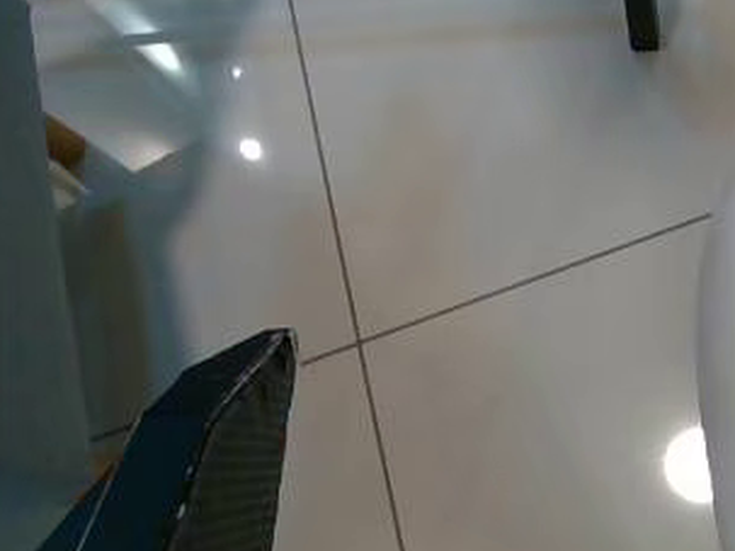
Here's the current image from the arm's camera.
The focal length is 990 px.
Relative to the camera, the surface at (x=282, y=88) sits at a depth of 99 centimetres.
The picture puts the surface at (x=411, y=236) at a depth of 88 centimetres.
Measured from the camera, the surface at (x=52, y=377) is 71 centimetres away.
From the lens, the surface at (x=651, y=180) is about 81 centimetres away.
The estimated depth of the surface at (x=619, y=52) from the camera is 86 centimetres.
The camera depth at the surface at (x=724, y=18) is 83 centimetres.
